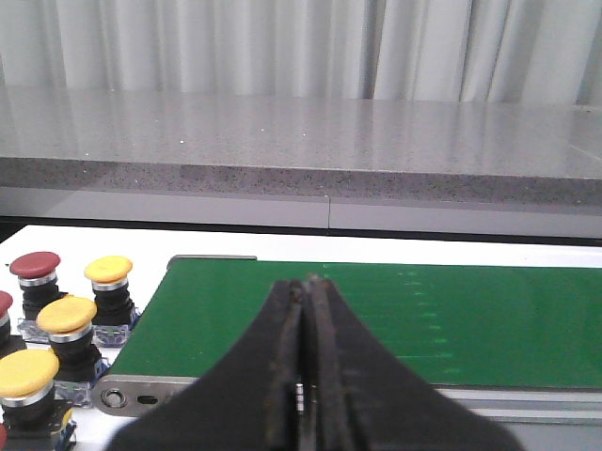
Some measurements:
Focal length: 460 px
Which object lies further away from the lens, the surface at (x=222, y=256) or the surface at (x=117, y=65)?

The surface at (x=117, y=65)

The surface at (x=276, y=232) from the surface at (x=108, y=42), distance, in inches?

25.8 in

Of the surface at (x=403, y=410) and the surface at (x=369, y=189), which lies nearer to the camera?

The surface at (x=403, y=410)

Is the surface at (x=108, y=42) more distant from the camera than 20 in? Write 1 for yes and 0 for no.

1

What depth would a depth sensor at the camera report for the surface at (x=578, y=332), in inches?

13.0 in

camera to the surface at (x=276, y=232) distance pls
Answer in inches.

25.2 in

